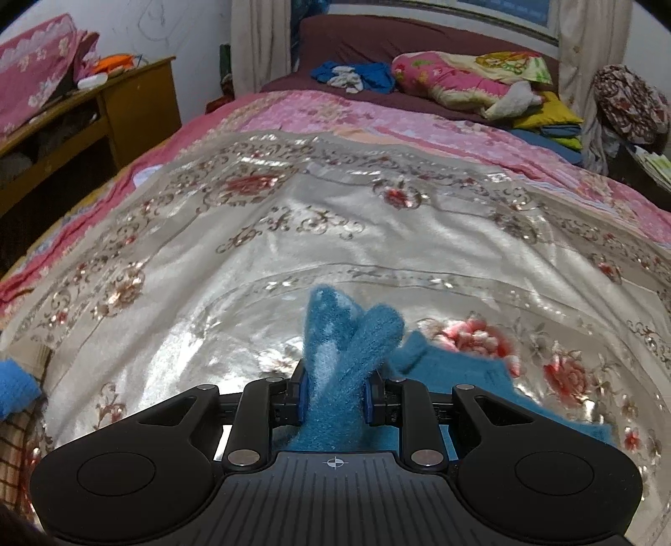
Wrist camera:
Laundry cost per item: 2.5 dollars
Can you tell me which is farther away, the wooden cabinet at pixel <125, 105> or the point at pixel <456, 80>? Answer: the point at pixel <456, 80>
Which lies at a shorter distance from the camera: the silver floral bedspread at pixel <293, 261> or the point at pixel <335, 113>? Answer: the silver floral bedspread
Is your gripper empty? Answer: No, your gripper has blue fabric between its jaws.
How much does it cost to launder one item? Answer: 2.5 dollars
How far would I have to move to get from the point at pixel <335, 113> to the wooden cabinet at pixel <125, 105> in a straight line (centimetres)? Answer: 81.2 cm
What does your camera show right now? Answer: A black gripper is holding a piece of blue fabric over a bed with a shiny silver floral cover, with folded clothes and fabrics at the far end and a wooden piece of furniture to the left.
